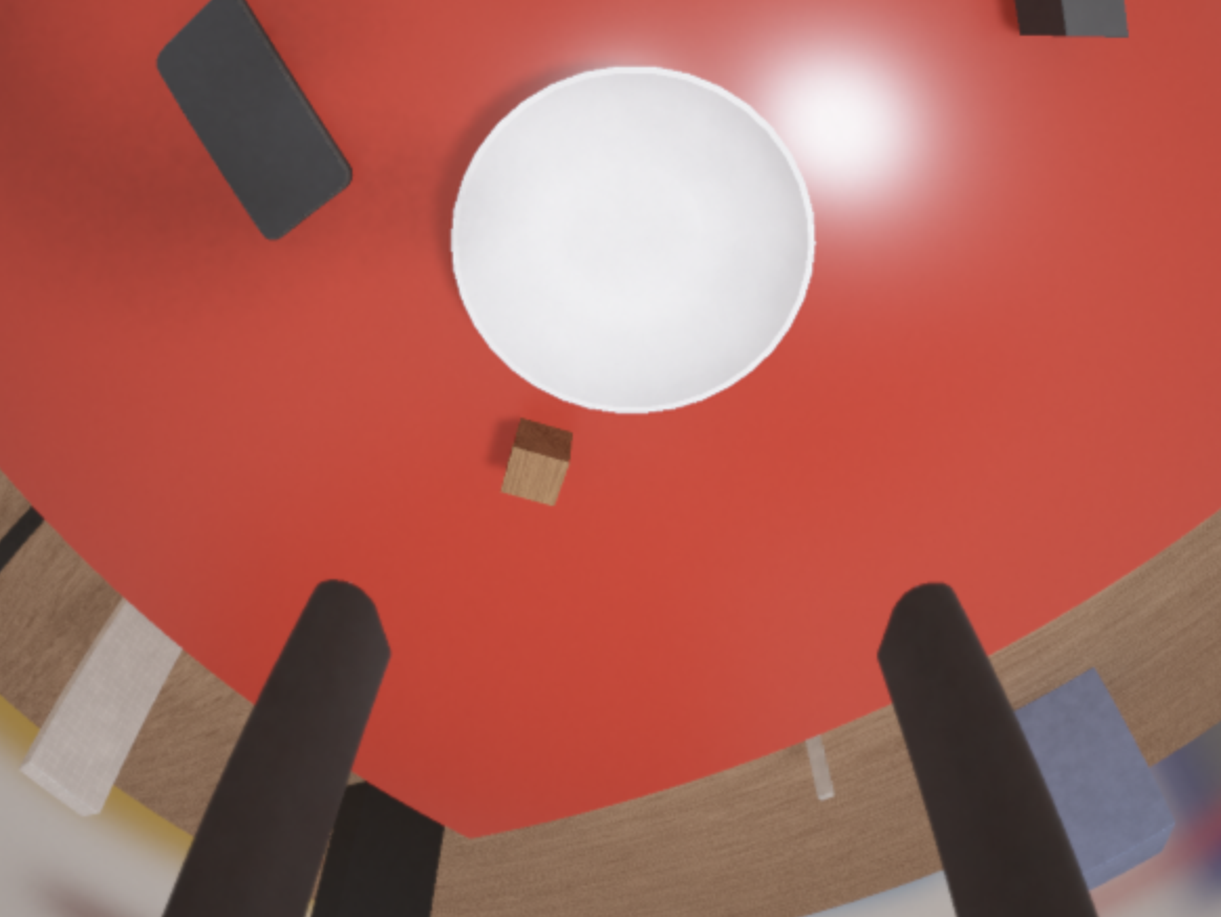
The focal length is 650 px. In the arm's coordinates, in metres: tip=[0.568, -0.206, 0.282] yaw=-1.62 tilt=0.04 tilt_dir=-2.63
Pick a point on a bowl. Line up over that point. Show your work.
Bowl: at (632, 240)
Spot straight below the gripper: (622, 214)
Gap right in the image ≈ 0.006 m
Gap up in the image ≈ -0.015 m
Image right, in the arm's axes = (cos(yaw), sin(yaw)) = (cos(-1.62), sin(-1.62)) = (-0.049, -0.999)
Image up, in the arm's axes = (-sin(yaw), cos(yaw)) = (0.999, -0.049)
Move = gap right · image right + gap up · image up = 0.006 · (-0.049, -0.999) + (-0.015) · (0.999, -0.049) = (-0.015, -0.005) m
Target = tip + move = (0.568, -0.206) + (-0.015, -0.005) = (0.553, -0.211) m
Distance to move = √((-0.015)² + (-0.005)²) = 0.016 m
Already lined up (within 0.02 m)? 0.016 < 0.02, so yes
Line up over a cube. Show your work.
Cube: at (538, 462)
Spot straight below the gripper: (622, 214)
Gap right in the image ≈ -0.052 m
Gap up in the image ≈ -0.141 m
Image right, in the arm's axes = (cos(yaw), sin(yaw)) = (cos(-1.62), sin(-1.62)) = (-0.049, -0.999)
Image up, in the arm's axes = (-sin(yaw), cos(yaw)) = (0.999, -0.049)
Move = gap right · image right + gap up · image up = -0.052 · (-0.049, -0.999) + (-0.141) · (0.999, -0.049) = (-0.138, 0.059) m
Target = tip + move = (0.568, -0.206) + (-0.138, 0.059) = (0.430, -0.147) m
Distance to move = √((-0.138)² + 0.059²) = 0.150 m
Already lined up (within 0.02 m)? 0.150 ≥ 0.02, so no
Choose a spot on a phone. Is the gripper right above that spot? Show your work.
Phone: at (252, 116)
Spot straight below the gripper: (622, 214)
Gap right in the image ≈ -0.210 m
Gap up in the image ≈ 0.077 m
Image right, in the arm's axes = (cos(yaw), sin(yaw)) = (cos(-1.62), sin(-1.62)) = (-0.049, -0.999)
Image up, in the arm's axes = (-sin(yaw), cos(yaw)) = (0.999, -0.049)
Move = gap right · image right + gap up · image up = -0.210 · (-0.049, -0.999) + 0.077 · (0.999, -0.049) = (0.087, 0.206) m
Target = tip + move = (0.568, -0.206) + (0.087, 0.206) = (0.655, 0.000) m
Distance to move = √(0.087² + 0.206²) = 0.224 m
Lined up (within 0.02 m)? 0.224 ≥ 0.02, so no
